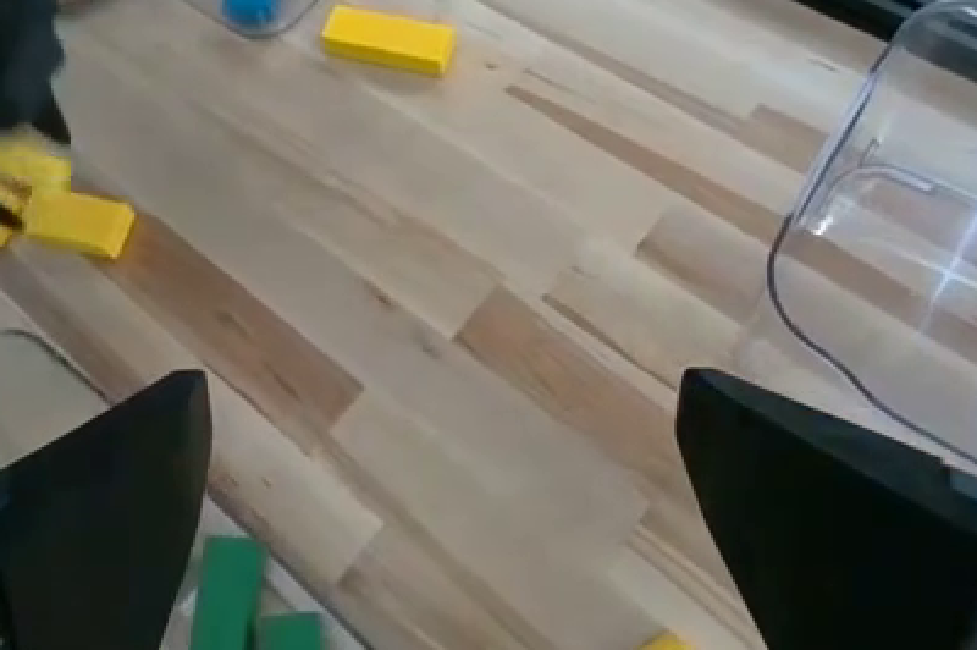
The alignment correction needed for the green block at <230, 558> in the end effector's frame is 8 cm to the left and 20 cm down.
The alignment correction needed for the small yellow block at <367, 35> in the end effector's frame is 2 cm to the left and 2 cm up.
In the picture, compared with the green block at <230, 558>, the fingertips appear higher.
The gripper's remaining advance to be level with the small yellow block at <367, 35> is 39 cm.
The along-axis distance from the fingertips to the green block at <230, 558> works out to 20 cm.
